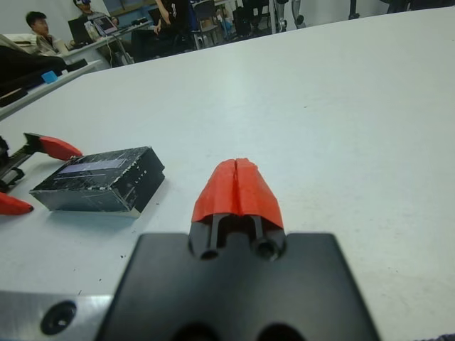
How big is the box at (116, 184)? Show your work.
Real size ≈ 12.1 cm
Edges: (35, 197), (163, 178)
Apparent size = √((163 - 35)² + (197 - 178)²) = 129 px
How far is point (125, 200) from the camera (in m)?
0.157
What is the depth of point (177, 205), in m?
0.167
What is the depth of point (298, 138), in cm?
19.1
